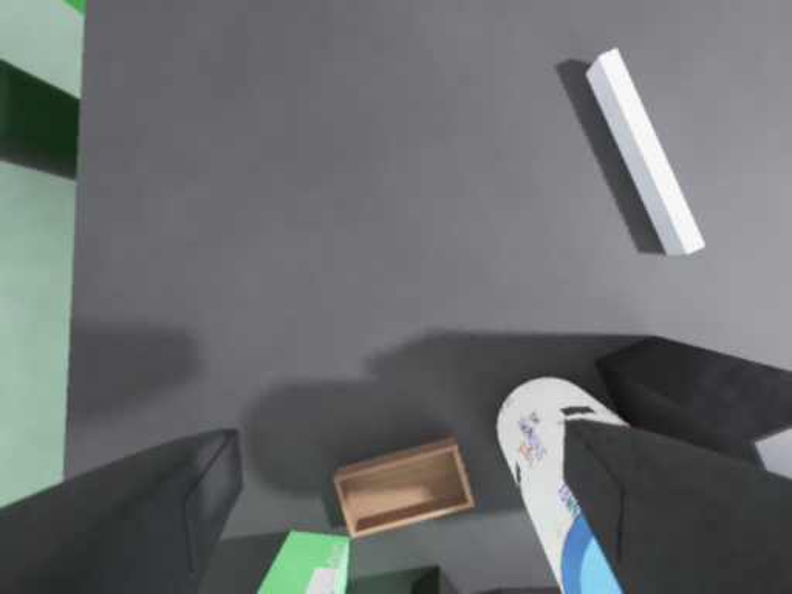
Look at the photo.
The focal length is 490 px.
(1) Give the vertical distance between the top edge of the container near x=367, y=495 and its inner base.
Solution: 1 cm
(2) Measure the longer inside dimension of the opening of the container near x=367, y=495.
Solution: 6 cm
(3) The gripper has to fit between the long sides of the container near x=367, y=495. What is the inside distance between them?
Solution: 3 cm
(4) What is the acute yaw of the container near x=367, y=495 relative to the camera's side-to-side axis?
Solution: 17 degrees
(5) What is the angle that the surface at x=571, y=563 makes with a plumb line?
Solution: 45 degrees
